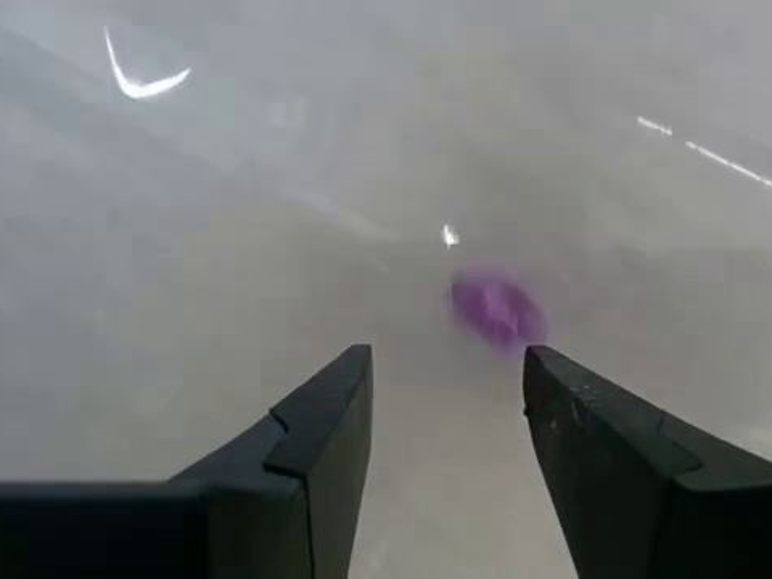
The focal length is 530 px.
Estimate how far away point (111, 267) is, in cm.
13.3
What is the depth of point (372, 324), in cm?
12.5
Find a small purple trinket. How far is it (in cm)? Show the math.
Position in the image: (499, 312)
Edges: (454, 278), (540, 340)
Size in pixels = sqrt((540 - 454)^2 + (340 - 278)^2) = 106 px
Physical size: about 2.4 cm
Distance from the camera = focal length * physical size / size in pixels = 530 * 2.4 / 106 = 12.0 cm
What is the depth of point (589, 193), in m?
0.112
